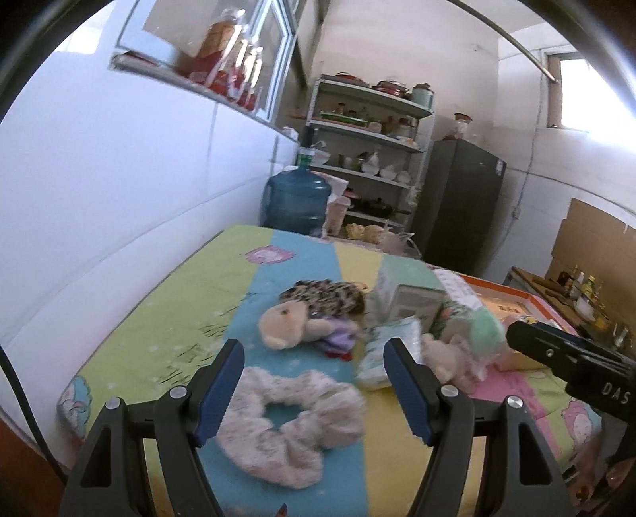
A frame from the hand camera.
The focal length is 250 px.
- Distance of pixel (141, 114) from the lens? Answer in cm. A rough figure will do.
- About 16 centimeters.
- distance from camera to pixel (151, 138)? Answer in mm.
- Looks like 196 millimeters.
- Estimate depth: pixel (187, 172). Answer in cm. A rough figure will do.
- Around 31 centimeters.
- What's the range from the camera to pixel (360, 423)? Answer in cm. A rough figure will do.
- Approximately 13 centimeters.
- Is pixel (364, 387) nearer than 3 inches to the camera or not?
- no
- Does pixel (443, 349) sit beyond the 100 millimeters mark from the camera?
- yes
